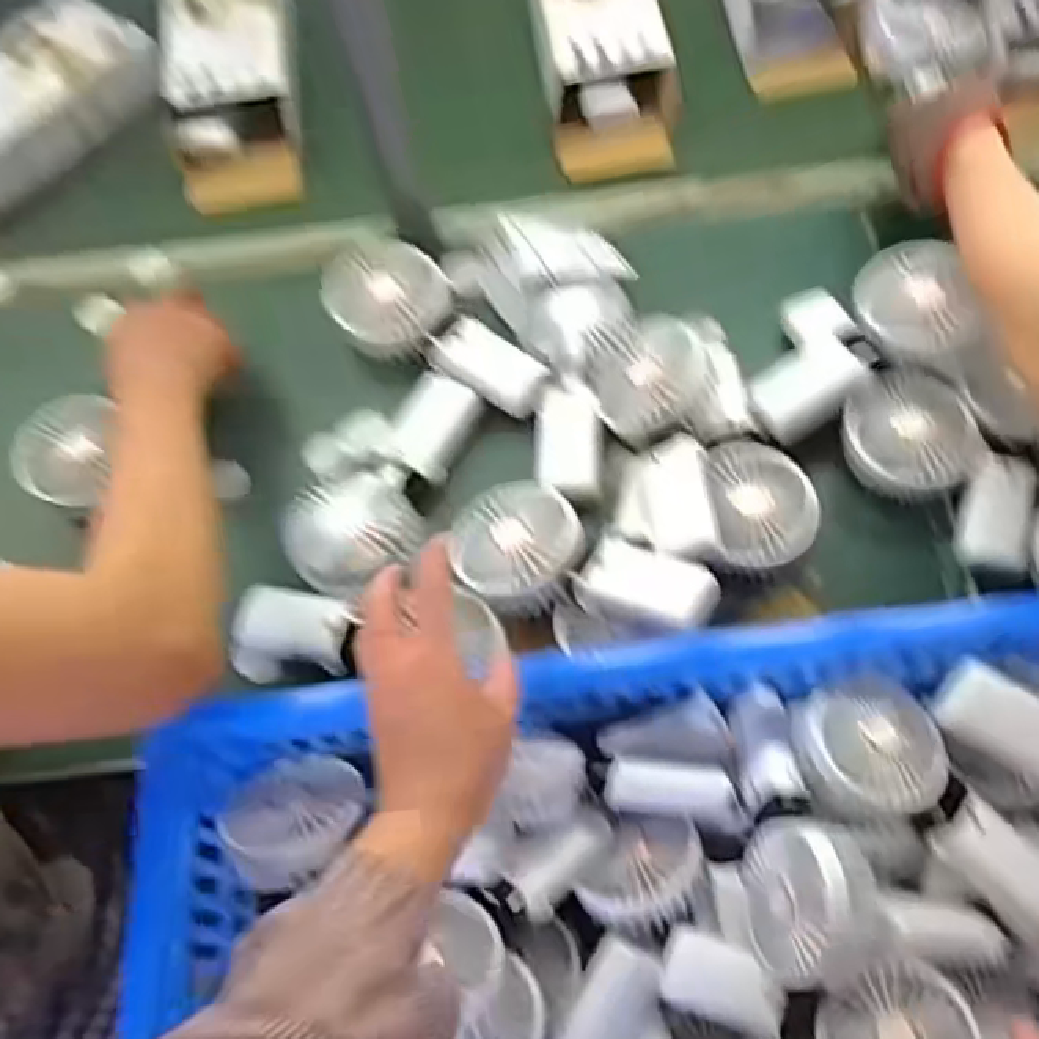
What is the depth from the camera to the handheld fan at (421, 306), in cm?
69.5
